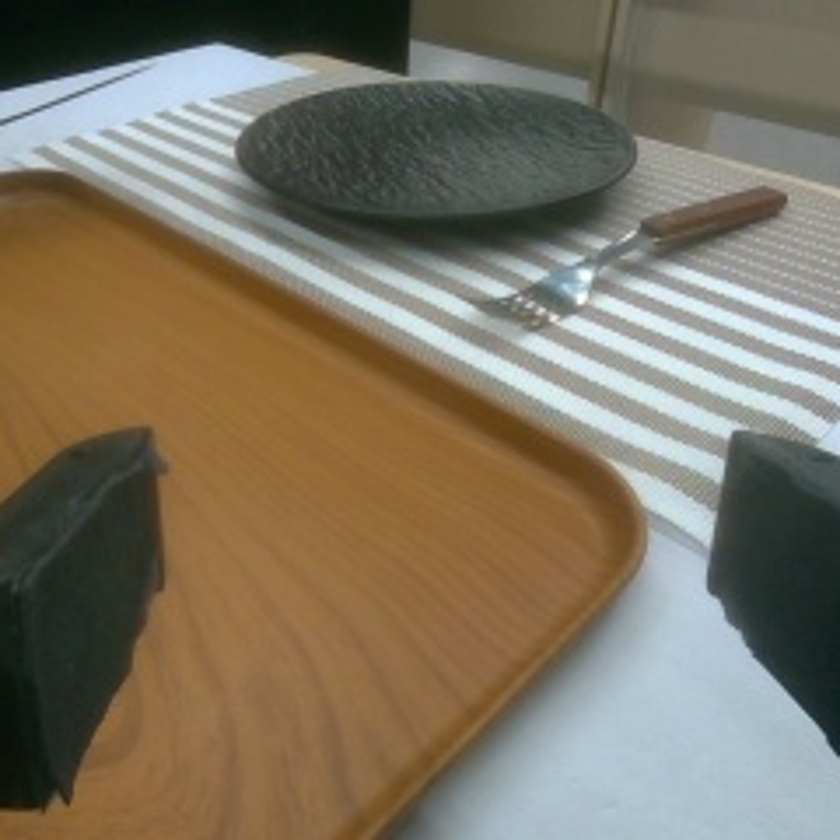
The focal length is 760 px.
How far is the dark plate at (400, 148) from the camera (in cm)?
39.0
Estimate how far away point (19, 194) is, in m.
0.396
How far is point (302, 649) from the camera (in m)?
0.182
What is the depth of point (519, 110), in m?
0.447
